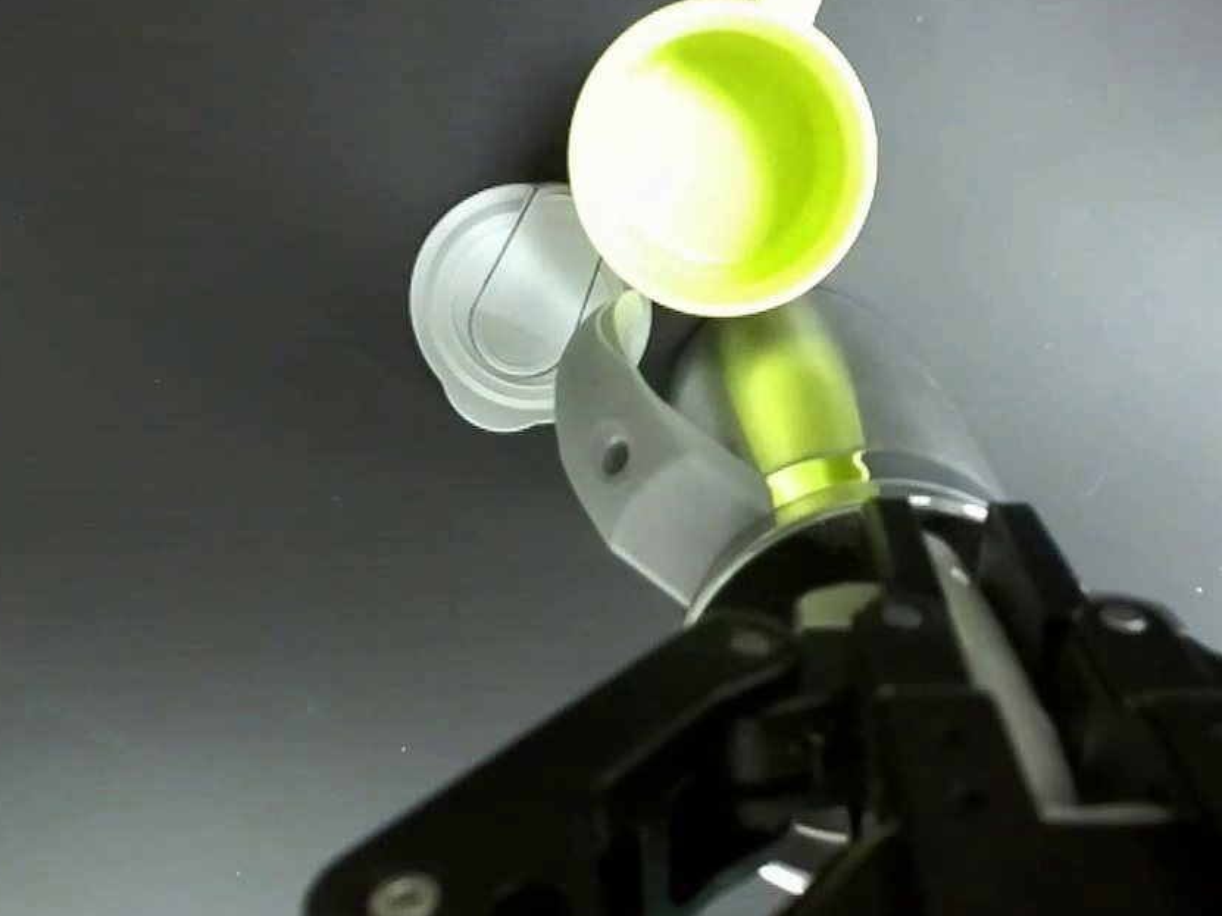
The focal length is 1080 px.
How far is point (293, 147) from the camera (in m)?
0.379
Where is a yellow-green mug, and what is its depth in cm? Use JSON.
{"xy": [725, 134], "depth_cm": 37.4}
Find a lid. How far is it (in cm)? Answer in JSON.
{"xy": [509, 284], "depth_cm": 38.7}
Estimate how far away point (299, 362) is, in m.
0.401
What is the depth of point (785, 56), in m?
0.309
